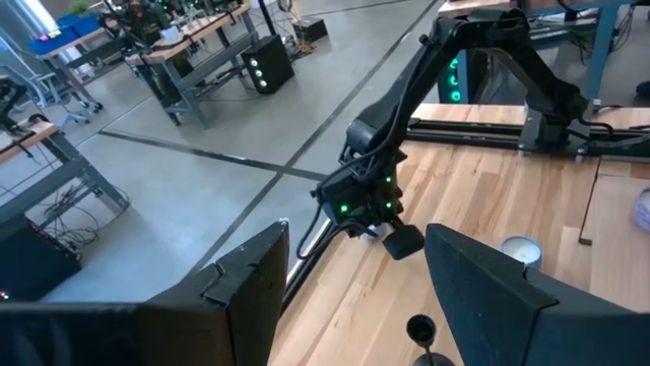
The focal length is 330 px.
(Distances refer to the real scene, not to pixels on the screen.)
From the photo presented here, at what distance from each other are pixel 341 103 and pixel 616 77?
203.5cm

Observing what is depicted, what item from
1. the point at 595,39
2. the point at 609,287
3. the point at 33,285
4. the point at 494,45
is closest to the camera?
the point at 609,287

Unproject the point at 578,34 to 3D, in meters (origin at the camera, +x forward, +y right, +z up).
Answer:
(2.241, 1.736, 1.047)

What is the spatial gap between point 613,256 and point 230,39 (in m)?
4.269

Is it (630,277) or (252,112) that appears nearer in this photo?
(630,277)

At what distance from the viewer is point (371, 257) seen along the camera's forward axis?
66.9 cm

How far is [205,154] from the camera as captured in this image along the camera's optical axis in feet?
10.575

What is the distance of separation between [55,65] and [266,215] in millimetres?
5128

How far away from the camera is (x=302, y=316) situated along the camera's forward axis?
61.7cm

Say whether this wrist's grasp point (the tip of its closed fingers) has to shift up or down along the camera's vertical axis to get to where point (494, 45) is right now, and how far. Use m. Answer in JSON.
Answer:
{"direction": "up", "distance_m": 0.225}

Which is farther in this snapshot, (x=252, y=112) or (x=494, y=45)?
(x=252, y=112)

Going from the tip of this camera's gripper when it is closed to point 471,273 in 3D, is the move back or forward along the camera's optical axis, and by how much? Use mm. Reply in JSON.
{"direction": "back", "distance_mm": 32}

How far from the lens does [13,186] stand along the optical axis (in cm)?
322.0

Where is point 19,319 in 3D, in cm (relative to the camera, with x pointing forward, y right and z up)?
(3.5, -3.3, -1.4)

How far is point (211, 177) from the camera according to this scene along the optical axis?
2.857m

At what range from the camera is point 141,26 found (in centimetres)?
327.7

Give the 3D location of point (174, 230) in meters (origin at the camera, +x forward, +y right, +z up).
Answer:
(2.462, -1.149, -0.333)

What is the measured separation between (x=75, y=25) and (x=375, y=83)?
5003 millimetres

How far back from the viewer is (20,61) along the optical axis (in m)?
4.839

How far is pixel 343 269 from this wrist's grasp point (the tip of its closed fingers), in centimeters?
57.7

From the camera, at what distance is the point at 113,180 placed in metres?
3.390

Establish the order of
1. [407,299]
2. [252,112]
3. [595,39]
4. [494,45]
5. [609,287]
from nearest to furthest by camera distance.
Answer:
[609,287] → [494,45] → [407,299] → [595,39] → [252,112]

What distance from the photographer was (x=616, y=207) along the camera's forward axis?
42.5cm

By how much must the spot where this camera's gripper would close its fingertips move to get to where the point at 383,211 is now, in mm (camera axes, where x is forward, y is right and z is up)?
(449, 85, -25)

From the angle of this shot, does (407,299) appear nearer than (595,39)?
Yes

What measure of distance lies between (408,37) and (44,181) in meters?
3.819

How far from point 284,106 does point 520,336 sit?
3.544 metres
